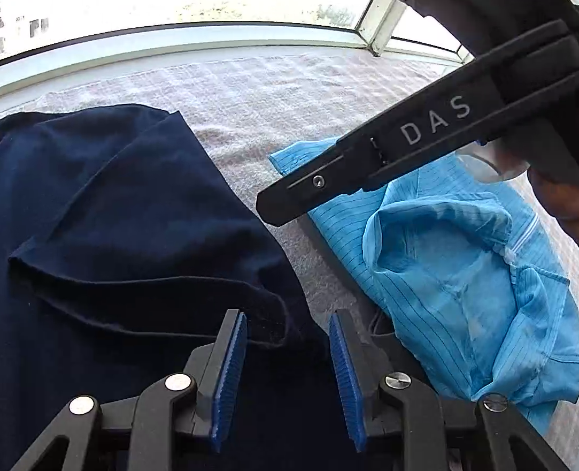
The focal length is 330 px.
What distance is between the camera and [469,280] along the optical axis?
0.192 metres

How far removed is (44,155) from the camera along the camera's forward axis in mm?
185

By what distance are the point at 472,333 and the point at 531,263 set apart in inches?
4.78

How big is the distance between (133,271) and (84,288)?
0.098 feet

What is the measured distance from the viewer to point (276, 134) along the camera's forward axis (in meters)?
0.304

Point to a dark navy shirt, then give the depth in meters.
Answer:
(43,233), 0.156 meters

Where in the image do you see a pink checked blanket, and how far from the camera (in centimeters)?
[271,94], 34.5 centimeters

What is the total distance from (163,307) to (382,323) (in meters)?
0.137

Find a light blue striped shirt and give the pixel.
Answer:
(454, 275)

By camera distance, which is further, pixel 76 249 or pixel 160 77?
pixel 160 77

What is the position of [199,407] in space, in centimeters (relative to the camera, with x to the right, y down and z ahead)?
(-2.1, 4.0, 6.7)

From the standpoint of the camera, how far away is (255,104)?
0.322 meters

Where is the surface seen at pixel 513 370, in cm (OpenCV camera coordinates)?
(14.3, 8.6, 16.2)

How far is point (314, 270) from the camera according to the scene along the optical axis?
22.7 cm

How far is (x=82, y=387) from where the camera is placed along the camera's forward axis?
12.6cm

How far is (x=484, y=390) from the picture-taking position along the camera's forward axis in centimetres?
15.8

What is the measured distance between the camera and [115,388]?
133 mm

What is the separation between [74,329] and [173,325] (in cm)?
5.5

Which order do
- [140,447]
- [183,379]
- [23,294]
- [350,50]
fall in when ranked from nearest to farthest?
1. [140,447]
2. [183,379]
3. [23,294]
4. [350,50]

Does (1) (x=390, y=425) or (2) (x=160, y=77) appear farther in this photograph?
(2) (x=160, y=77)
